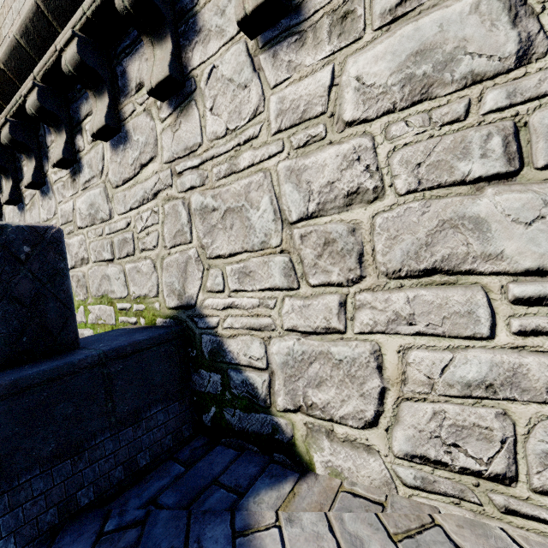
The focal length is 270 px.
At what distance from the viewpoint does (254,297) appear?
6.93ft

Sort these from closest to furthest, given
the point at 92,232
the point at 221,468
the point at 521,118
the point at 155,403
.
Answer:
the point at 521,118 < the point at 221,468 < the point at 155,403 < the point at 92,232

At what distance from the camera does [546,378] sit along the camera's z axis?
1.26 meters

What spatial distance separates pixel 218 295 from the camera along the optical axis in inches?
91.1

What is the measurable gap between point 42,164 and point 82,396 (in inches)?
147

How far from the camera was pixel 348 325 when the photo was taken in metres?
1.74

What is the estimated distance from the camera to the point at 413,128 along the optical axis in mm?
1451

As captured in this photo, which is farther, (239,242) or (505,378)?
(239,242)

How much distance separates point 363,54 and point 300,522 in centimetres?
270

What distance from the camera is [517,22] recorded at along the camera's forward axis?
47.5 inches

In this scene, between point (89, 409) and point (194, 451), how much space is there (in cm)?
98

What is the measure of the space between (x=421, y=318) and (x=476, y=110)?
106cm

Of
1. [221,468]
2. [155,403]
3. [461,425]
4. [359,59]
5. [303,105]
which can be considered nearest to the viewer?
[461,425]

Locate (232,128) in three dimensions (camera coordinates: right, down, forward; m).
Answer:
(-0.32, -1.11, 2.08)

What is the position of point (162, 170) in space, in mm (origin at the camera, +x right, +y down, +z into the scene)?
(-1041, -961, 2553)

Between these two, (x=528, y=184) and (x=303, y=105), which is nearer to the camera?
(x=528, y=184)

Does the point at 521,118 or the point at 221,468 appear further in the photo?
the point at 221,468

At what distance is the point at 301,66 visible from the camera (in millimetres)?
1747

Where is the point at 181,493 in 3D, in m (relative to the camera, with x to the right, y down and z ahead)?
(-0.64, 1.53, 1.91)

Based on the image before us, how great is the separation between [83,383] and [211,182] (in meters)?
1.72

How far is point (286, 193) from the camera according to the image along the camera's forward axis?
189cm

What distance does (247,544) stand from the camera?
1.49m

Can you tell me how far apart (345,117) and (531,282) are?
128 cm
